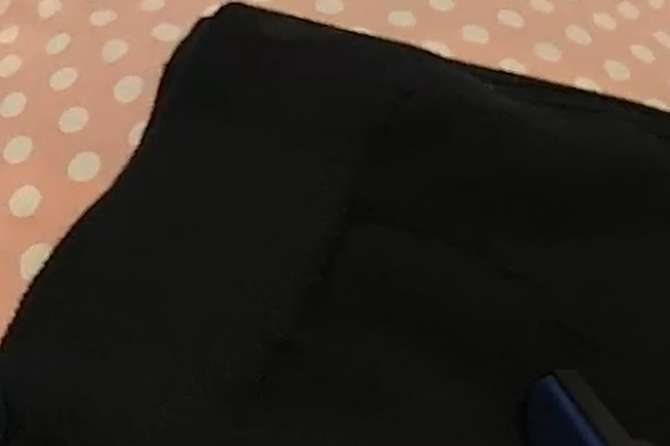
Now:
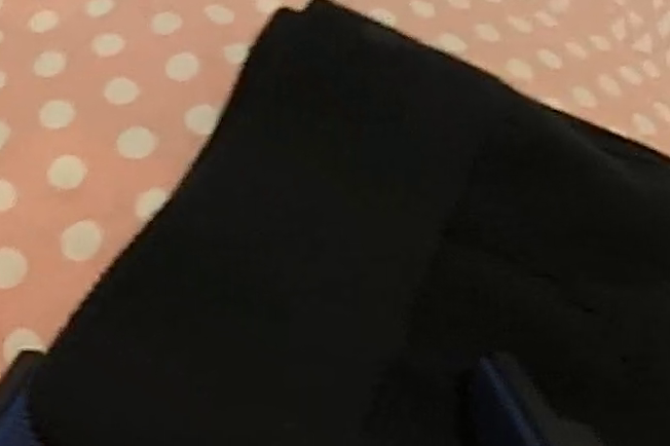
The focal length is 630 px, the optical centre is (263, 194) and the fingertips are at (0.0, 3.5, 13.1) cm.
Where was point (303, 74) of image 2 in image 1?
[210, 80]
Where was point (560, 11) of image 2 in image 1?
out of view
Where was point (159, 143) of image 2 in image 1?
[103, 163]
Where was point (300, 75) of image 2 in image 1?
[207, 81]
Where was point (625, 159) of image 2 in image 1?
[567, 112]
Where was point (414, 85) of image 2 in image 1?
[314, 73]
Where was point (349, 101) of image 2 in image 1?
[262, 100]
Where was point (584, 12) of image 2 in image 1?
out of view
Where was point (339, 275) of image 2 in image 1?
[242, 273]
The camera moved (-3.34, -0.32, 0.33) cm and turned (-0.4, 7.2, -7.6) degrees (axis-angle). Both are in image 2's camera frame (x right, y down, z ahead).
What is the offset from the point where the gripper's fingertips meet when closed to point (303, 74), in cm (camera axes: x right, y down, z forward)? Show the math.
Same point in image 1: (210, 80)
Lens distortion: small
With the camera's turn undone = (210, 80) rotated by (0.4, -7.2, 7.6) degrees = (145, 62)
Shift in x = 145 − 303 = -158 px
Pixels from centre = 145 − 263 = -118 px
Depth = (focal length × move right − pixels from centre × move ahead) ÷ shift = (630 × (-3.34) − (-118) × 0.33) ÷ (-158) = (-2104.2 − (-38.94)) ÷ (-158) = -2065.26 ÷ (-158) = 13.1 cm
Right of the camera = (x − centre x) × depth ÷ focal length = (303 − 263) × 13.1 ÷ 630 = 0.8 cm
Down from the camera = (y − centre y) × depth ÷ focal length = (74 − 194) × 13.1 ÷ 630 = -2.5 cm
Offset = (right, down, depth) − fingertips = (0.8, -2.5, 13.1) − (0.0, 3.5, 13.1) = (0.8, -6.0, 0.0) cm
Between the fingers? no
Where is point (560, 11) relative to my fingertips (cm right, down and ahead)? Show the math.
Same point in image 1: out of view, so can't triangulate
Depth ≈ 21.3 cm
Right of the camera ≈ 11.3 cm
Down from the camera ≈ -7.0 cm
Offset = (right, down, depth) − fingertips = (11.3, -7.0, 21.3) − (0.0, 3.5, 13.1) = (11.3, -10.5, 8.2) cm
Between the fingers? no
